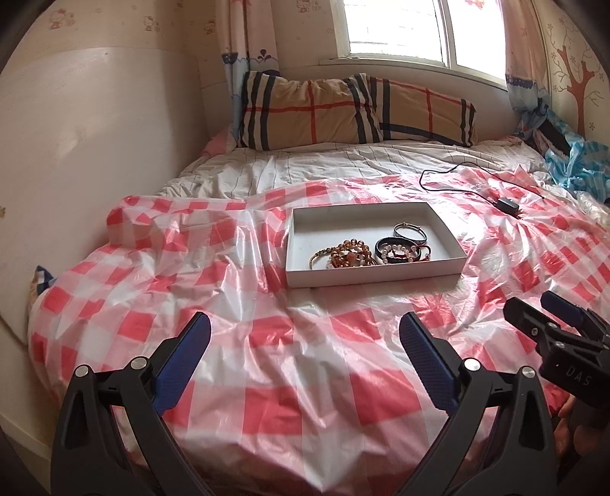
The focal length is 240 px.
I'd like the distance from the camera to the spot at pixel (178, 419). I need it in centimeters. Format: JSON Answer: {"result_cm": 16}
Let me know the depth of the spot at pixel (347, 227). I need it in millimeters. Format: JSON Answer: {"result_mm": 458}
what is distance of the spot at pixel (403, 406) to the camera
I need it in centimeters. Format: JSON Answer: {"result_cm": 16}
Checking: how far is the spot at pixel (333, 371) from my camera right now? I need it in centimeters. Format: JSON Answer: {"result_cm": 20}
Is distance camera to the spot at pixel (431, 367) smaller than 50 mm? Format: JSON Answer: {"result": false}
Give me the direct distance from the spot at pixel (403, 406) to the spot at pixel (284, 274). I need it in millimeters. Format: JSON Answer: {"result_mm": 264}
